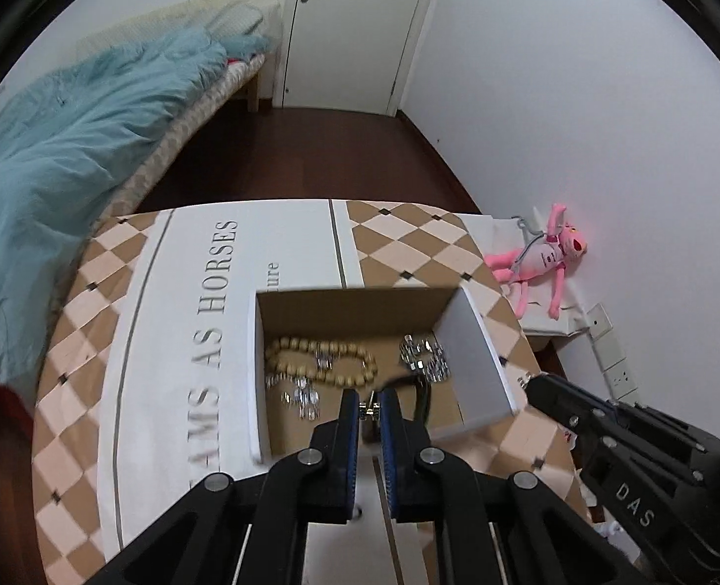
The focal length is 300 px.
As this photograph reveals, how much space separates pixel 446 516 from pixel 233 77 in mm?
1411

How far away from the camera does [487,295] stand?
357mm

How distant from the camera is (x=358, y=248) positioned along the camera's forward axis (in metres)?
0.366

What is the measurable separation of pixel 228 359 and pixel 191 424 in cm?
6.8

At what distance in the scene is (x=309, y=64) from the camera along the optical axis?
1.657 metres

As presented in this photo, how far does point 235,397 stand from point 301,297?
4.01 inches

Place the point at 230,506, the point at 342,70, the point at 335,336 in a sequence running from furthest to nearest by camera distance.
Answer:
the point at 342,70 > the point at 335,336 > the point at 230,506

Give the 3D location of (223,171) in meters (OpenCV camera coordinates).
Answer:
(-0.620, -0.563, 1.213)

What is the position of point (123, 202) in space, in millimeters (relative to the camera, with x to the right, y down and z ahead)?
(-405, -165, 388)

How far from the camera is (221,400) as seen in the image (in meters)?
0.221

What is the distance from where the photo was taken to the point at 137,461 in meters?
0.168

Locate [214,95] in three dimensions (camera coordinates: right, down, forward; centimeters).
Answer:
(-50.1, -69.7, 80.1)

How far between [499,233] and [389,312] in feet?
2.509

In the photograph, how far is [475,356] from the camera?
0.235 m

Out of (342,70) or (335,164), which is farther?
(342,70)

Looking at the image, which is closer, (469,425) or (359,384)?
(469,425)

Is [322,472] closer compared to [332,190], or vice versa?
[322,472]

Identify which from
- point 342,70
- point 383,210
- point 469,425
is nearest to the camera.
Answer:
point 469,425

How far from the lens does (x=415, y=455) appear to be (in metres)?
0.071

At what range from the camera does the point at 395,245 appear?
381 millimetres

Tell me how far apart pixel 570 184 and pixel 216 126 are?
1892 mm

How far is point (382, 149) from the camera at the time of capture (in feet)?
5.303

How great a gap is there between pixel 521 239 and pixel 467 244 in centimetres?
59.0
